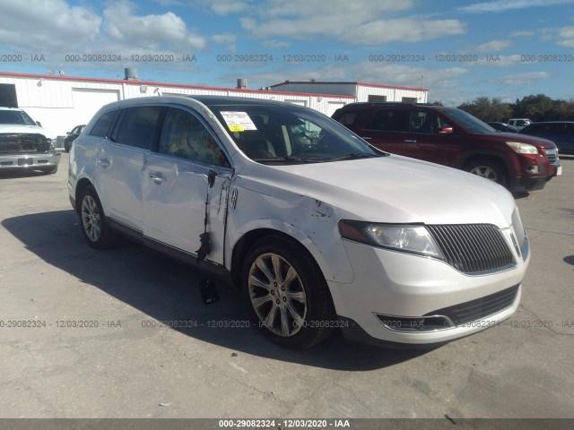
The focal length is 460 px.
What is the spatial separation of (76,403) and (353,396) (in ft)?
5.33

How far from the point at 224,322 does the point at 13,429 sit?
5.20 ft

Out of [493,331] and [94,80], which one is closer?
[493,331]

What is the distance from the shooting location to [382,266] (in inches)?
103

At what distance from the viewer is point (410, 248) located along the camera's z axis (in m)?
2.63

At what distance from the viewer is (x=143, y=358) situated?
123 inches

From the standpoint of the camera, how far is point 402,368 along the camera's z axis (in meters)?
3.05

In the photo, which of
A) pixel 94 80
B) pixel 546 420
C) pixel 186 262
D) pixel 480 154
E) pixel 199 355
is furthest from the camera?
pixel 94 80

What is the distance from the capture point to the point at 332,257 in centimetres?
276

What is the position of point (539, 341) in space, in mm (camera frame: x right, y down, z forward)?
(1893, 952, 3422)

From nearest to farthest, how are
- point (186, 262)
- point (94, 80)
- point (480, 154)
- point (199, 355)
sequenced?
point (199, 355) → point (186, 262) → point (480, 154) → point (94, 80)

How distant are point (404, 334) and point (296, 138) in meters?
2.06

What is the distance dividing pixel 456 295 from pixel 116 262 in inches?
147

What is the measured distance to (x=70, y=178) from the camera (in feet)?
19.4

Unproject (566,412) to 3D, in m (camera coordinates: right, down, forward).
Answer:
(1.61, 1.14, 2.63)

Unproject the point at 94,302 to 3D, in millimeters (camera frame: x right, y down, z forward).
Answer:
(-1695, 770, 4020)

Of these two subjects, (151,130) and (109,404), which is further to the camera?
(151,130)

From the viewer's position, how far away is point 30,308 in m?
3.90

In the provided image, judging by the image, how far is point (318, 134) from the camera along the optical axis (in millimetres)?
4348

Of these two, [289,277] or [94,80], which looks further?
[94,80]

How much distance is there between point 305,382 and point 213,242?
51.6 inches

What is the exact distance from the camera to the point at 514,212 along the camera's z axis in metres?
3.42

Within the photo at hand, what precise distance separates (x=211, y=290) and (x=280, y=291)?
90cm
